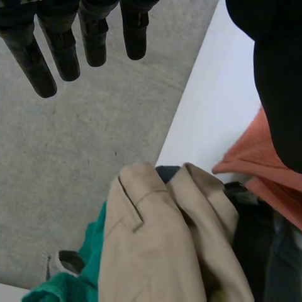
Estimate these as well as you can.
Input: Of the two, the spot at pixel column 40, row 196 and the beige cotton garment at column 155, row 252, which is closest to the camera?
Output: beige cotton garment at column 155, row 252
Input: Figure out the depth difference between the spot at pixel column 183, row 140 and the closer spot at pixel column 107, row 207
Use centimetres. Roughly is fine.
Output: 26
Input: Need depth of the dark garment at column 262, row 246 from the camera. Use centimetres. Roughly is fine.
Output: 16
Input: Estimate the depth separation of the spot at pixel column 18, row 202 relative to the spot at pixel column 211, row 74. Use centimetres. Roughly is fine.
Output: 7
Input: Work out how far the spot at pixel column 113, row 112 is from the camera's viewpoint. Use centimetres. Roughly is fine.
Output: 57
